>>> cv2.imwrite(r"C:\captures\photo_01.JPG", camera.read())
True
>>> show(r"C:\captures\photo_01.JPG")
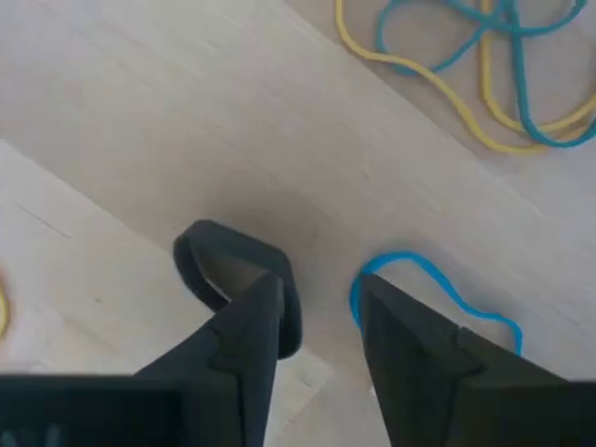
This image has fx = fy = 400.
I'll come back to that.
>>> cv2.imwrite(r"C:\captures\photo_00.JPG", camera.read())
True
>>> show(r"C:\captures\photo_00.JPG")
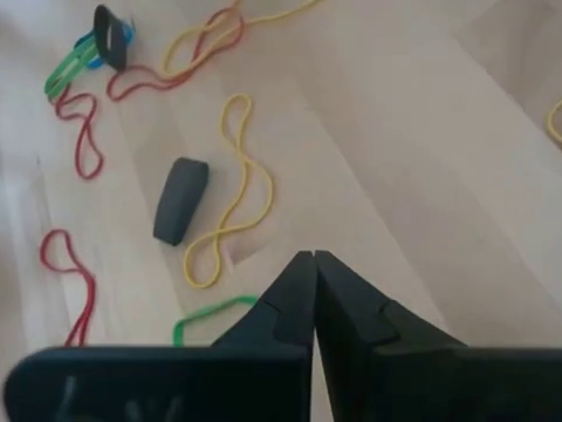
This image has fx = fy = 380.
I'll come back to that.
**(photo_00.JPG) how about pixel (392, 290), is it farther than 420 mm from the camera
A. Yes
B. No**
B

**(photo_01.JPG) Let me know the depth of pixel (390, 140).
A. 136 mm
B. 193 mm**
A

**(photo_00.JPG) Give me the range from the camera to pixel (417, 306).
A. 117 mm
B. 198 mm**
B

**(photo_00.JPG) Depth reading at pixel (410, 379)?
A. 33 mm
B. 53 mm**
B

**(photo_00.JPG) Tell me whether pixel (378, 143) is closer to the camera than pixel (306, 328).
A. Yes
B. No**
B

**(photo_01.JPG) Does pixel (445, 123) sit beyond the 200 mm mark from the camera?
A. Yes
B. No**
B

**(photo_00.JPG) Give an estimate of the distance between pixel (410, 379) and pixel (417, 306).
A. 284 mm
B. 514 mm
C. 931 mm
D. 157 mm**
D

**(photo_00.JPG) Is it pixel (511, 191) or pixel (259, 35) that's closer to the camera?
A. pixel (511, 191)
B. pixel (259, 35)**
A

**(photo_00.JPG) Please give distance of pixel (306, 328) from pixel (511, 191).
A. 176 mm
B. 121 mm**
A

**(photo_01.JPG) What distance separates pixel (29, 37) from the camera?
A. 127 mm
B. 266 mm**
A

